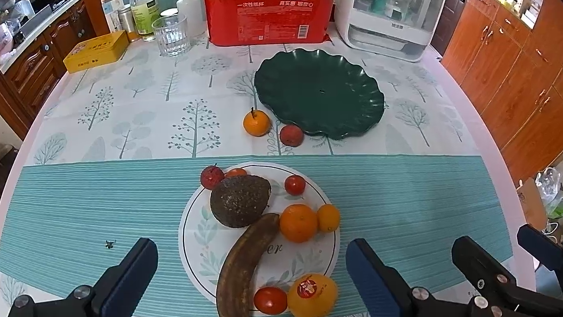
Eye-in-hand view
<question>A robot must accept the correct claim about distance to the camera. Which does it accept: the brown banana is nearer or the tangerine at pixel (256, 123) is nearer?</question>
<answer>The brown banana is nearer</answer>
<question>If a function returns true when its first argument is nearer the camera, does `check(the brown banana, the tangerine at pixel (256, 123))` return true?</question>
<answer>Yes</answer>
